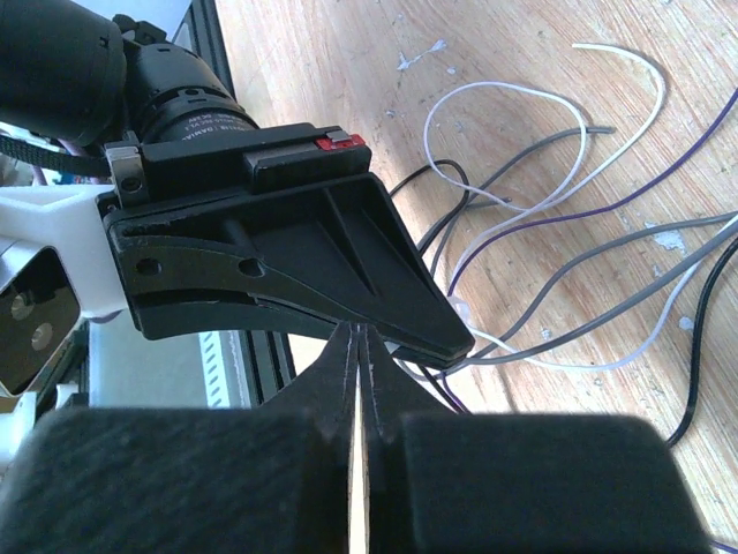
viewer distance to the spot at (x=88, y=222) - 0.16m.
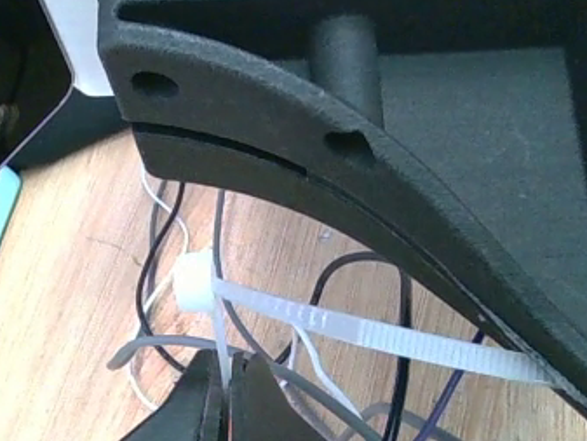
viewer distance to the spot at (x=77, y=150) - 0.42m.
